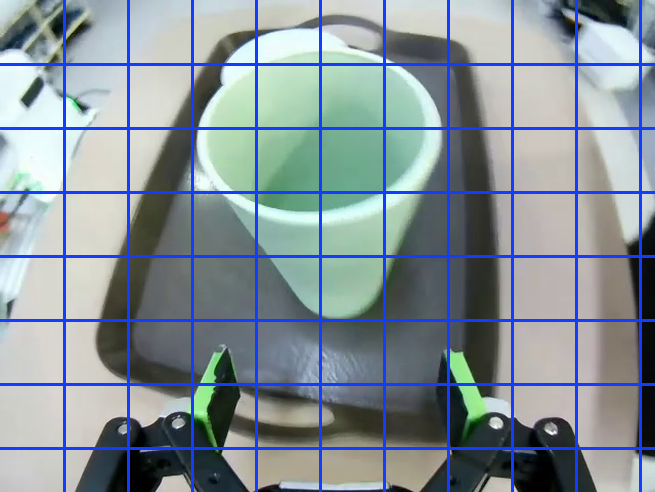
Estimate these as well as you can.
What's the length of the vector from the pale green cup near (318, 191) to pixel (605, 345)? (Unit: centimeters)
25.0cm
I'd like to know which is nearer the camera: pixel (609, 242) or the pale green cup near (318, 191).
the pale green cup near (318, 191)
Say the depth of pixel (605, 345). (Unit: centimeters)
23.1cm
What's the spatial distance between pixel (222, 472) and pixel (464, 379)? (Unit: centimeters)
7.8cm
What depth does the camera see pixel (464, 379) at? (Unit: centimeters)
11.0cm
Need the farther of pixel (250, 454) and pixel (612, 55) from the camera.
pixel (612, 55)
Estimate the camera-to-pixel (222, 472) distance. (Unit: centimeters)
7.4cm
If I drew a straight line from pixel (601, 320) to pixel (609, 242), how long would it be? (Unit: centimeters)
7.5cm
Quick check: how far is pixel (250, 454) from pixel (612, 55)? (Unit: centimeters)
218.0cm
